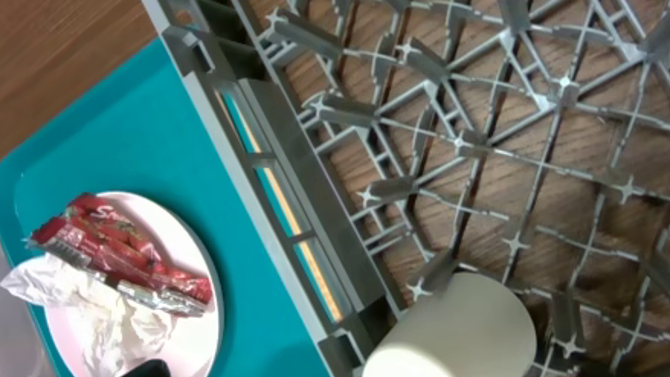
Would you say the small white cup seen at <450, 364> or the surface at <257, 205> is farther from the camera?
Answer: The surface at <257, 205>.
Would you say the pale plate seen at <176, 341> or the grey dish rack seen at <618, 104> is farther from the camera?
Answer: The pale plate.
